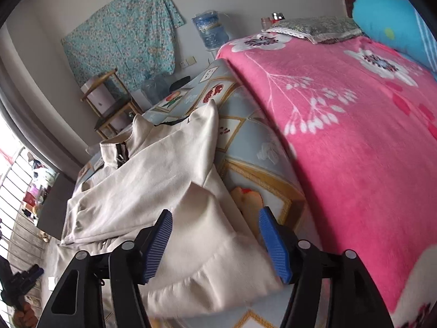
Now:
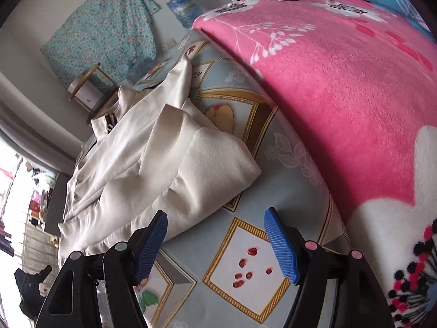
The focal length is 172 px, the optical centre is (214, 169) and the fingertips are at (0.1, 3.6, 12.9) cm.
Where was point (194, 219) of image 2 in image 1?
[216, 313]
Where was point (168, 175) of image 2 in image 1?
[191, 264]
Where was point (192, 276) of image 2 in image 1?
out of view
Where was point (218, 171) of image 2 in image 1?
[246, 287]
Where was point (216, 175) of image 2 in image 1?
[244, 290]
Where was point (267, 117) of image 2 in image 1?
[297, 219]
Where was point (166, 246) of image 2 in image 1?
[183, 317]
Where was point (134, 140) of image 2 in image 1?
[148, 196]
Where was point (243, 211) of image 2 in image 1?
[257, 306]
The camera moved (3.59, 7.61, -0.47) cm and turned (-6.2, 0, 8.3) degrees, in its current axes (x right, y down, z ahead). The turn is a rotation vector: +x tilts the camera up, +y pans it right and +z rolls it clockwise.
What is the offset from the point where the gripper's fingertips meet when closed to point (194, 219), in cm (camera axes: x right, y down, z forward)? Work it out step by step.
Same point in image 1: (216, 313)
Lens distortion: too large to triangulate
Depth ≈ 14.4 cm
Right of the camera = (x − centre x) × depth ÷ focal length = (194 − 214) × 14.4 ÷ 172 = -1.7 cm
Down from the camera = (y − centre y) × depth ÷ focal length = (219 − 169) × 14.4 ÷ 172 = 4.2 cm
Offset = (right, down, depth) − fingertips = (-1.7, 4.2, 14.4) − (0.1, 3.6, 12.9) = (-1.8, 0.6, 1.5) cm
Between the fingers? maybe
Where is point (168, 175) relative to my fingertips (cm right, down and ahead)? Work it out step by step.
Same point in image 1: (191, 264)
Lens distortion: too large to triangulate
Depth ≈ 18.1 cm
Right of the camera = (x − centre x) × depth ÷ focal length = (168 − 214) × 18.1 ÷ 172 = -4.8 cm
Down from the camera = (y − centre y) × depth ÷ focal length = (175 − 169) × 18.1 ÷ 172 = 0.6 cm
Offset = (right, down, depth) − fingertips = (-4.8, 0.6, 18.1) − (0.1, 3.6, 12.9) = (-4.9, -3.0, 5.2) cm
Between the fingers? no
